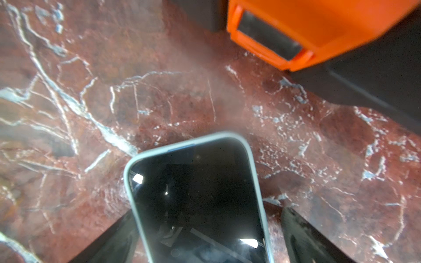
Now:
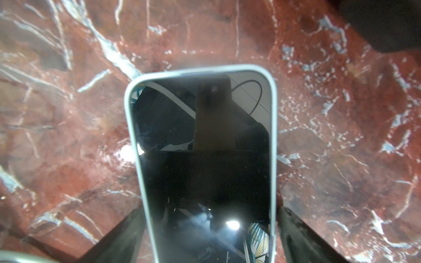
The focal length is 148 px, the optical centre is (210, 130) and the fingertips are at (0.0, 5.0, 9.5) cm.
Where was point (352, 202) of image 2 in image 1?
[348, 231]
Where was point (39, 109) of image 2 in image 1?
[53, 191]
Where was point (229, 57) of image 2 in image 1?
[208, 122]
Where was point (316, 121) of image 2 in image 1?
[296, 163]
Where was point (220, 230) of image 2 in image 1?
out of view
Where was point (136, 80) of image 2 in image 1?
[133, 159]
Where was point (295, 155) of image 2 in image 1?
[283, 195]
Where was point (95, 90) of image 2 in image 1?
[99, 168]
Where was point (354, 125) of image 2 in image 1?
[332, 161]
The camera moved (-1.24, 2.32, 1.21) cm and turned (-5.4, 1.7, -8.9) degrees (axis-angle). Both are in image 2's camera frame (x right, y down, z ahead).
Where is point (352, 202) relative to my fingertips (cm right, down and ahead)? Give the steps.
Same point in image 1: (348, 231)
Lens distortion: small
Corrected for the turn = (348, 231) rotated by (5.4, -1.7, 8.9) degrees = (317, 227)
Shift in x = 317 − 352 = -35 px
Pixels from centre = 317 − 210 = 107 px
Depth = (focal length × move right − pixels from centre × move ahead) / shift = (148 × (-1.24) − 107 × 1.21) / (-35) = (-183.52 − 129.47) / (-35) = -312.99 / (-35) = 8.9 cm
Right of the camera ≈ 8.7 cm
Down from the camera ≈ 4.1 cm
From the fingertips = (right, down, depth) − fingertips = (8.7, 4.1, 8.9) − (0.0, 5.0, 9.5) = (8.7, -0.9, -0.6) cm
Between the fingers? no
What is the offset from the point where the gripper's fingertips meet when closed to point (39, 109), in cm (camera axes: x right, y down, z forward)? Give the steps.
Same point in image 1: (53, 191)
Lens distortion: small, but non-square pixels can throw off triangulation
Depth by eye ≈ 8.4 cm
Right of the camera = (x − centre x) × depth / focal length = (39 − 210) × 8.4 / 148 = -9.7 cm
Down from the camera = (y − centre y) × depth / focal length = (109 − 130) × 8.4 / 148 = -1.2 cm
From the fingertips = (right, down, depth) − fingertips = (-9.7, -1.2, 8.4) − (0.0, 5.0, 9.5) = (-9.7, -6.2, -1.1) cm
Between the fingers? no
